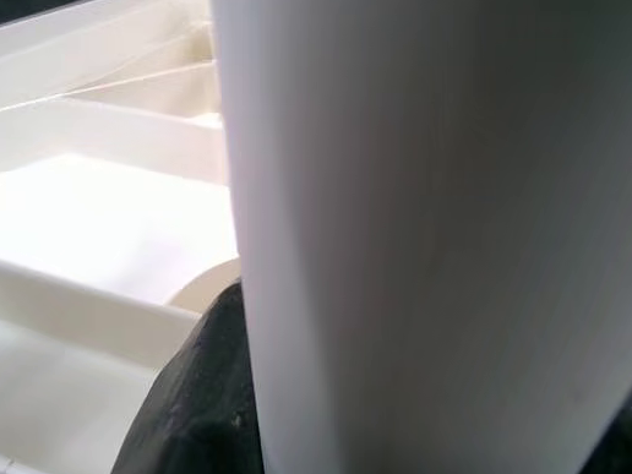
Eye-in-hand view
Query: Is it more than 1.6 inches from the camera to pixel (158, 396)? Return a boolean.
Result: True
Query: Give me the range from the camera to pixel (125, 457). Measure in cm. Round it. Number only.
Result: 6
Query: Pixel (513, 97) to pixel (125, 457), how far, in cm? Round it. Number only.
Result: 6
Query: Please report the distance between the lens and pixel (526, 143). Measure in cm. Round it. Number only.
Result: 5
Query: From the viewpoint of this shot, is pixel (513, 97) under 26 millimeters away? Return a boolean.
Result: False
